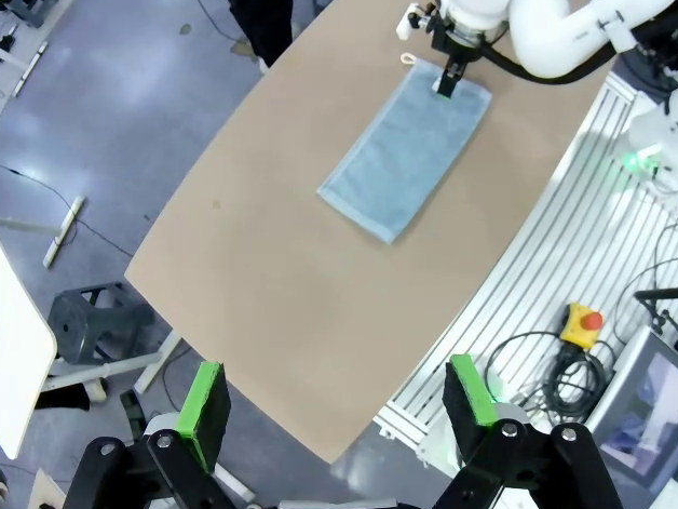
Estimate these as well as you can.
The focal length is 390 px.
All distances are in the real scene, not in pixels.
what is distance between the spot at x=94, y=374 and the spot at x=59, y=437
Around 122.3 centimetres.
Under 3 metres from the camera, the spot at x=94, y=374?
Yes.
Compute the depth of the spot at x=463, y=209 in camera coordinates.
Around 68.1 centimetres.
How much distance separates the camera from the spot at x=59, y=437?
Around 181.7 centimetres.
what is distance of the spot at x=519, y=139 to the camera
Around 67.2 centimetres.
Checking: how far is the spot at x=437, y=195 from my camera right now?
Around 69.1 centimetres.
